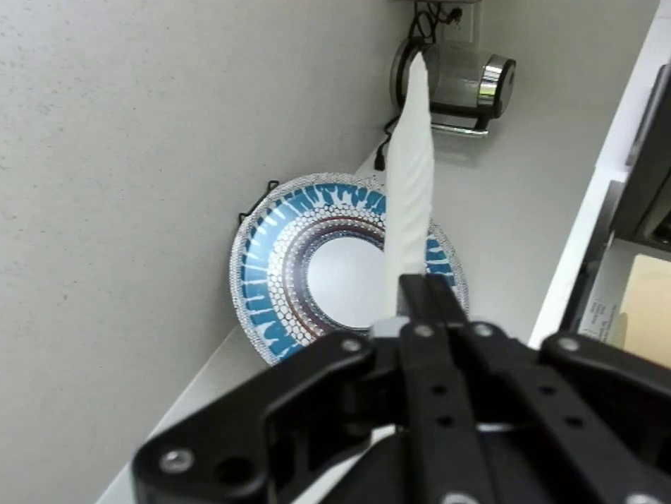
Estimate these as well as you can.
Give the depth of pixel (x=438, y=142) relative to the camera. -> 1246 millimetres
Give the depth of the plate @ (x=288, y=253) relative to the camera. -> 880 millimetres
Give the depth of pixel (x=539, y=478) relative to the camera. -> 85 millimetres
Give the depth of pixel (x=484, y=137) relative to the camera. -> 1226 millimetres
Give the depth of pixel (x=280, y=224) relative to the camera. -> 889 millimetres
